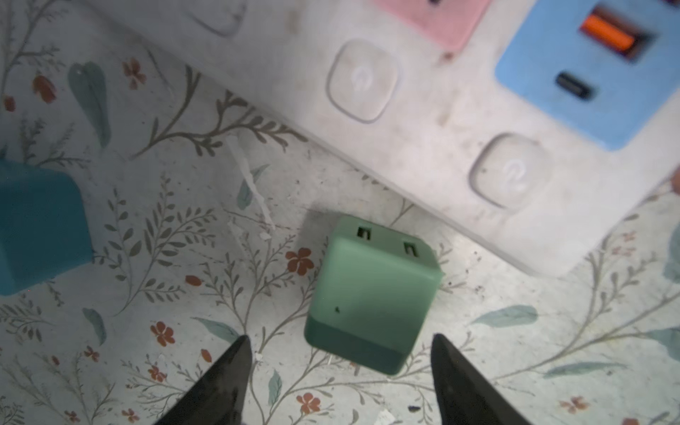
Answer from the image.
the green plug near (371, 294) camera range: 0.081 meters.
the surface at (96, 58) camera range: 0.101 meters.
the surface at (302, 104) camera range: 0.063 meters.
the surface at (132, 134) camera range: 0.108 meters.
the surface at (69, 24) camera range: 0.098 meters.
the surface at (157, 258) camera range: 0.128 meters.
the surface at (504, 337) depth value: 0.107 meters.
